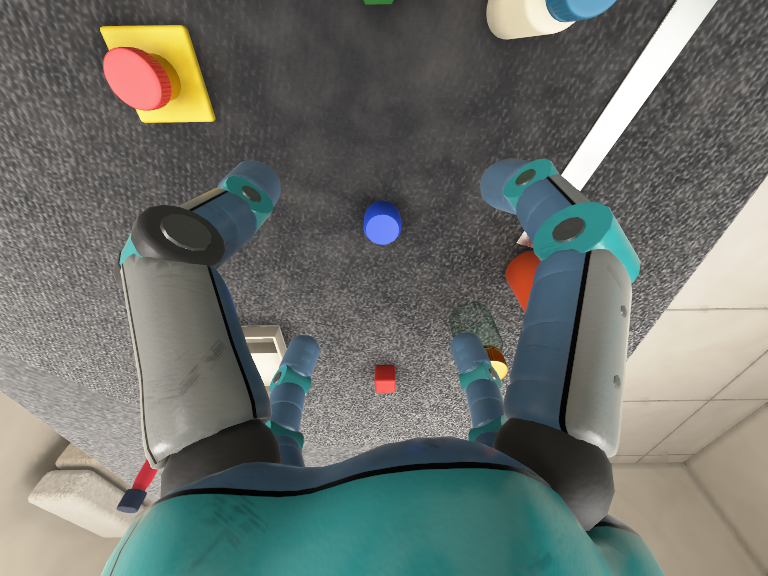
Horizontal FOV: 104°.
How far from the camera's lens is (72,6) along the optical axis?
0.224 metres

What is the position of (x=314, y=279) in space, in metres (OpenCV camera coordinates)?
(-0.089, -0.011, 0.381)

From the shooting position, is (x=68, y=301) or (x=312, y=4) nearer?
(x=312, y=4)

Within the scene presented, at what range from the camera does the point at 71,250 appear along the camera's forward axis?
0.352m

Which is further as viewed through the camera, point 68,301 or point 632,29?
point 68,301

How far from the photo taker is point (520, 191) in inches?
3.13

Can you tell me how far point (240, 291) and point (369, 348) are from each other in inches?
7.91

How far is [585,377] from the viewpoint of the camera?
4.4 cm

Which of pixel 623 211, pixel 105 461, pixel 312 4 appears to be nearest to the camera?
pixel 312 4

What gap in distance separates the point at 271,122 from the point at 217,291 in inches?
10.81

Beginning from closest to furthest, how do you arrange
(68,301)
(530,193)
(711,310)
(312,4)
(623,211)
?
1. (530,193)
2. (312,4)
3. (623,211)
4. (68,301)
5. (711,310)

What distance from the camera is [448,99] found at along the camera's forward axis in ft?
0.862

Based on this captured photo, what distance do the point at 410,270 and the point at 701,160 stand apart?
31.0 centimetres

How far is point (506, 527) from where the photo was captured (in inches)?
1.05

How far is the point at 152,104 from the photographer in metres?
0.227

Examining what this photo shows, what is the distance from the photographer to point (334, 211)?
32.5 centimetres

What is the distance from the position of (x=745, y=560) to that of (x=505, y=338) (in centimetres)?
329.1

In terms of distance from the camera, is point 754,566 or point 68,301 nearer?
point 68,301

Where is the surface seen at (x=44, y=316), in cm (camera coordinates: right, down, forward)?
(-47.2, 4.0, 41.6)

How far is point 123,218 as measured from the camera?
1.077 feet

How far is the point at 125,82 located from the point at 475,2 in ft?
0.871

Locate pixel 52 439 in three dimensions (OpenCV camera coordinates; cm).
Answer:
(-153.9, 70.3, 139.0)

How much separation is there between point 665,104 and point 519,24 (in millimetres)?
186
